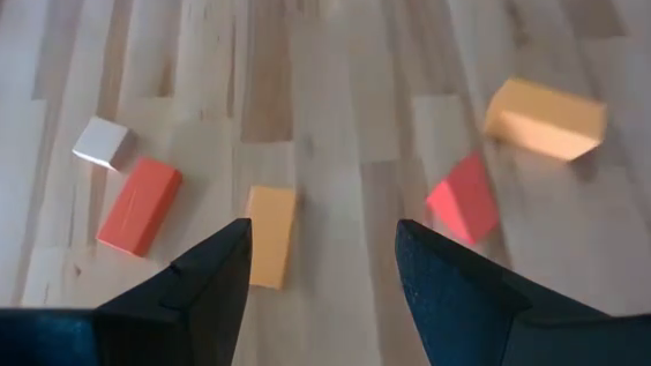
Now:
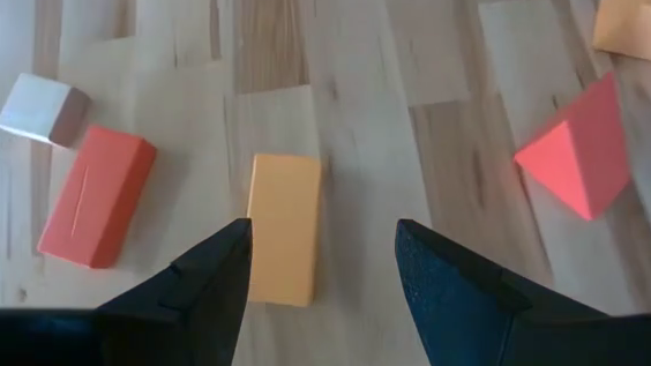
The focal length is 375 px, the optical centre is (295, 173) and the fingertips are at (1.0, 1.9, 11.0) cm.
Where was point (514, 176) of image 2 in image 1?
[424, 213]
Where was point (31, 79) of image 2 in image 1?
[100, 121]
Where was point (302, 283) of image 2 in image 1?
[277, 272]
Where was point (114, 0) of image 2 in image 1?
[160, 68]
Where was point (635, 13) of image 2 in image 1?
[499, 114]
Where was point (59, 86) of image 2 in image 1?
[120, 127]
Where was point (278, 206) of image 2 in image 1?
[265, 221]
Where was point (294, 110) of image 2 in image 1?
[281, 157]
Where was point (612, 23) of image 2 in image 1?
[491, 119]
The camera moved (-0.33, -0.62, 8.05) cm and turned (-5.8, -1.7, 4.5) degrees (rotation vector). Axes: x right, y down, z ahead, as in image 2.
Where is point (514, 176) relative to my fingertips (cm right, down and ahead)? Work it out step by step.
In image 1: (424, 213)
Lens distortion: small
With the camera's turn undone = (424, 213) rotated by (5.8, 1.7, -4.5) degrees = (437, 164)
Shift in x = 437 - 514 = -77 px
Pixels from centre = 437 - 295 = 142 px
Depth = (focal length * move right - pixels from centre * move ahead) / shift = (375 * (-0.33) - 142 * 8.05) / (-77) = (-123.75 - 1143.1) / (-77) = -1266.85 / (-77) = 16.5 cm
Right of the camera = (x - centre x) * depth / focal length = (514 - 295) * 16.5 / 375 = 9.6 cm
Down from the camera = (y - centre y) * depth / focal length = (176 - 173) * 16.5 / 375 = 0.1 cm
Offset = (right, down, depth) - fingertips = (9.6, 0.1, 16.5) - (1.0, 1.9, 11.0) = (8.6, -1.8, 5.5) cm
Would the fingertips close on that exact spot? no
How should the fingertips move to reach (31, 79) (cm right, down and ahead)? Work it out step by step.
In image 1: (100, 121)
Lens distortion: small
With the camera's turn undone = (100, 121) rotated by (5.8, 1.7, -4.5) degrees = (106, 98)
Shift in x = 106 - 31 = 75 px
Pixels from centre = 106 - 295 = -189 px
Depth = (focal length * move right - pixels from centre * move ahead) / shift = (375 * (-0.33) - (-189) * 8.05) / 75 = (-123.75 - (-1521.45)) / 75 = 1397.7 / 75 = 18.6 cm
Right of the camera ≈ -13.2 cm
Down from the camera ≈ -4.8 cm
Offset = (right, down, depth) - fingertips = (-13.2, -4.8, 18.6) - (1.0, 1.9, 11.0) = (-14.2, -6.7, 7.6) cm
Would the fingertips close on that exact spot? no
